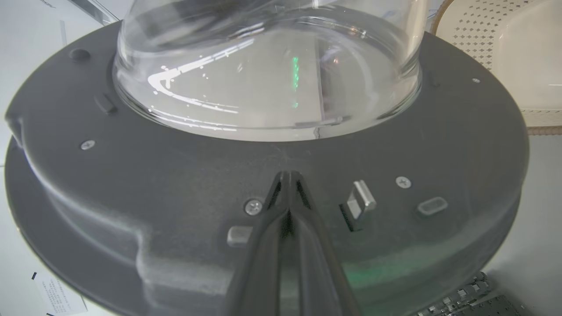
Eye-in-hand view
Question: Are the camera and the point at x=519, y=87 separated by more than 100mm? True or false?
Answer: True

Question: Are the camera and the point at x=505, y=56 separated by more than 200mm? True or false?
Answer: True

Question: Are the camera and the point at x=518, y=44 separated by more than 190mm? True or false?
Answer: True

